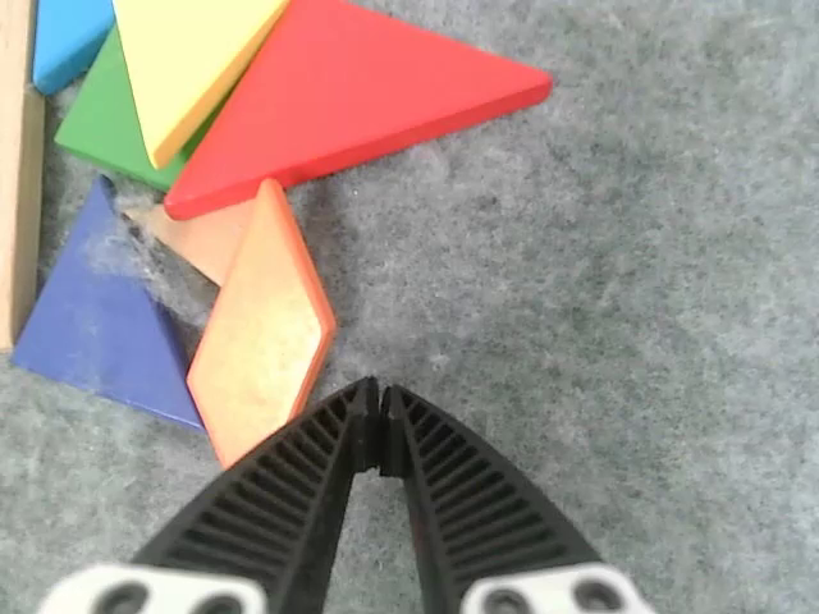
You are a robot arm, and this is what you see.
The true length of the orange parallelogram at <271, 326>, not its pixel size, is 5.1 centimeters.
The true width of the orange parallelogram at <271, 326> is 2.6 centimeters.
